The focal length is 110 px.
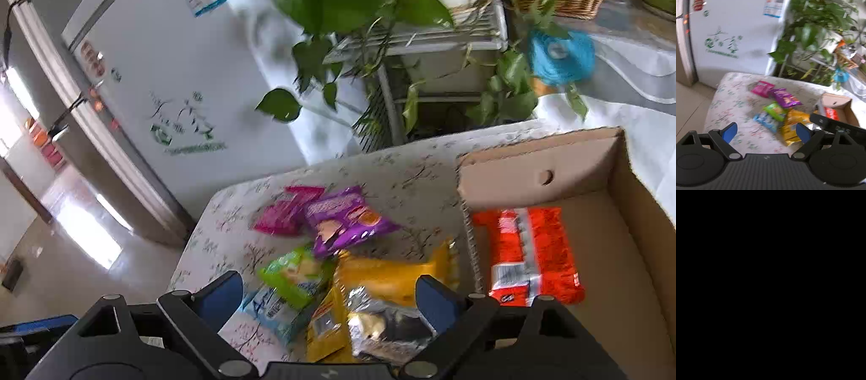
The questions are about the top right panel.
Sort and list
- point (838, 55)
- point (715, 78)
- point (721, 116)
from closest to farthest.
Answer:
point (721, 116)
point (838, 55)
point (715, 78)

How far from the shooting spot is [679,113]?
0.54 meters

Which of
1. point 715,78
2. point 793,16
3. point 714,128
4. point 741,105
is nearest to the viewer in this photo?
point 714,128

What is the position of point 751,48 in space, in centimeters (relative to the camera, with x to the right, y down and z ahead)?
(-8.2, -20.2, 43.8)

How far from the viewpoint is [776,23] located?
0.34 m

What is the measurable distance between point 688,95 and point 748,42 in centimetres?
60.7

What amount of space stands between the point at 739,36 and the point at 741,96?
258 mm

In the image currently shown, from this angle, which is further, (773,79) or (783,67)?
(783,67)

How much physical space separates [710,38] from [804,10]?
0.47 meters

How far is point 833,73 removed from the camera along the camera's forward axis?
1.457ft

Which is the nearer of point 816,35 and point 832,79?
point 816,35

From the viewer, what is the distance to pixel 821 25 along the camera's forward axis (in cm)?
30.6

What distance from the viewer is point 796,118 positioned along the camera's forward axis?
1.106 feet

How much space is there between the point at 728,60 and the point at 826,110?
0.52 meters

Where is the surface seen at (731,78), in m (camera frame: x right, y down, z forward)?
(-0.174, -0.072, 0.456)

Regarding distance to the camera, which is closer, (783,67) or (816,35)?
(816,35)

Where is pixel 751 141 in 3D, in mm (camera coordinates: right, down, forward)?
(-56, 135, 289)

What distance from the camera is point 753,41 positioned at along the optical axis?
16.26 inches

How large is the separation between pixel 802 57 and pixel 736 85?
0.993 ft

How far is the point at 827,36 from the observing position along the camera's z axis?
13.43 inches

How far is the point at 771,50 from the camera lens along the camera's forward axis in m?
0.42

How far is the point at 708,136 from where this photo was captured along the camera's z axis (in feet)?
0.26

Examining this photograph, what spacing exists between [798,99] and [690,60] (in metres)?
0.74
